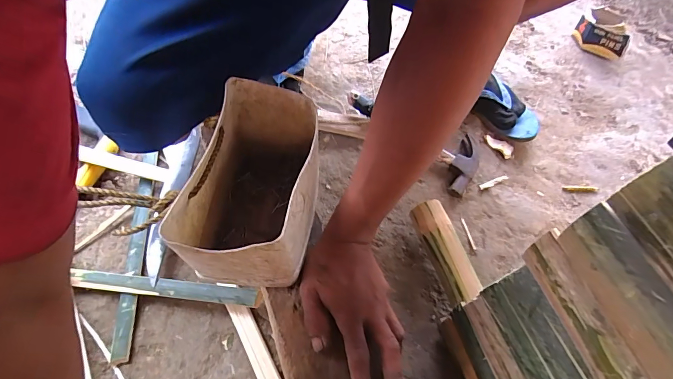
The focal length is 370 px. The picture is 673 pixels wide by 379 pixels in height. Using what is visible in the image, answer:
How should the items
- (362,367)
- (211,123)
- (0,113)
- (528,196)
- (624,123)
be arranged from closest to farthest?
(0,113), (362,367), (211,123), (528,196), (624,123)

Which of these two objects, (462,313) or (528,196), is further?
(528,196)

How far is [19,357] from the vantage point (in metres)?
0.221

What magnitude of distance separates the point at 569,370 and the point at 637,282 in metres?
0.098

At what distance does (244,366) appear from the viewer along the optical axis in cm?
45.0

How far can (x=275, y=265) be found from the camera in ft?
1.095

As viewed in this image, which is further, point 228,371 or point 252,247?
point 228,371

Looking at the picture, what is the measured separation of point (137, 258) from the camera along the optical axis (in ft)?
1.662

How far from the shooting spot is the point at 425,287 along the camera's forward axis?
528 mm

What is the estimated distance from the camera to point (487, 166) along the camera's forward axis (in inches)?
25.57

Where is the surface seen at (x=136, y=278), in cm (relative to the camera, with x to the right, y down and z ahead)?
(-26.4, 11.7, 48.2)

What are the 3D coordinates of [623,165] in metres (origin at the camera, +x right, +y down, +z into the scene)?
(0.508, -0.042, 0.649)

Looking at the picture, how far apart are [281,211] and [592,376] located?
318 millimetres

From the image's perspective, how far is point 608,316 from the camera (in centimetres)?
20.0

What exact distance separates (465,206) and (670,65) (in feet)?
2.363

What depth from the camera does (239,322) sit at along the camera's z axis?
1.548ft

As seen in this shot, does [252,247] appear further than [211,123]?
No

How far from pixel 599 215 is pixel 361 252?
22.9 cm

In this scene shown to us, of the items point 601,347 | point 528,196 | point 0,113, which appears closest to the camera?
point 0,113

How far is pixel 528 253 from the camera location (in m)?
0.254

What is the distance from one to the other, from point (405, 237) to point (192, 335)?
325 mm

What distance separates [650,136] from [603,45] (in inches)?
9.36

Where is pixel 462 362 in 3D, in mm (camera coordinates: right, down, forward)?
(147, 202, 427)
